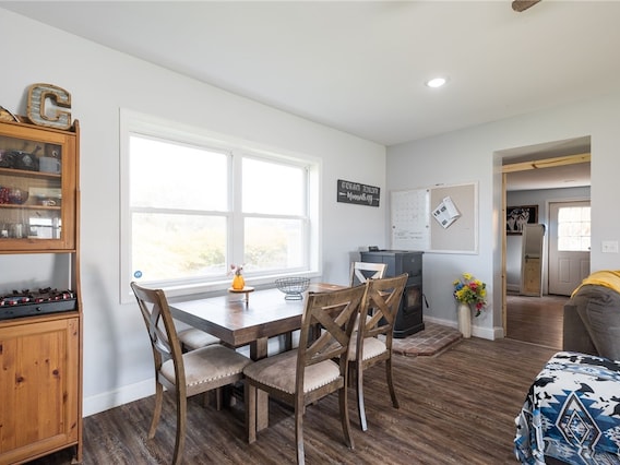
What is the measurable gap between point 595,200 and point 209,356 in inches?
144

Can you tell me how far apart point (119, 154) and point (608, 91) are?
4.24 metres

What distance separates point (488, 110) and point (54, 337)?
4.12 meters

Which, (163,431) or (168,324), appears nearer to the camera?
(168,324)

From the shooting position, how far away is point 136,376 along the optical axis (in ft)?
8.20

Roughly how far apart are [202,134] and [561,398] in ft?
9.94

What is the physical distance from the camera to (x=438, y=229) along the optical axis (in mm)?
4332

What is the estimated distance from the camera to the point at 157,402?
202cm

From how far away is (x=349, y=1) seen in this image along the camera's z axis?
1.87 meters

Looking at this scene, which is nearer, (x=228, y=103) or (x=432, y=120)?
(x=228, y=103)

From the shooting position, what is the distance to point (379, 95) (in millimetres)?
3110

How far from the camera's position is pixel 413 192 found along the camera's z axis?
15.0ft

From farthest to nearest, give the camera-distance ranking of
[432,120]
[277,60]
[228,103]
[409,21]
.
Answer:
[432,120]
[228,103]
[277,60]
[409,21]

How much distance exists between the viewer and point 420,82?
283 cm

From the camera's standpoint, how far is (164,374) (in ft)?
6.31

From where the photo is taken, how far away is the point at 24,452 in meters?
1.69

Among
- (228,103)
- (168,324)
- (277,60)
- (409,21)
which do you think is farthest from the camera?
(228,103)

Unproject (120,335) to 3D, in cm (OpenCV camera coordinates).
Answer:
(-139, 75, 241)

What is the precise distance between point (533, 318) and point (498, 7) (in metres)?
4.65

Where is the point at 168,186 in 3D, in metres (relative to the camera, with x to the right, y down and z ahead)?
(-1.20, -0.40, 2.80)

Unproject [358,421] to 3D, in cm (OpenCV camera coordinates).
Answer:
(32, 126, 218)

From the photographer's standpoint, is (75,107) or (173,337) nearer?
(173,337)

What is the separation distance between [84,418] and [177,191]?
177 cm
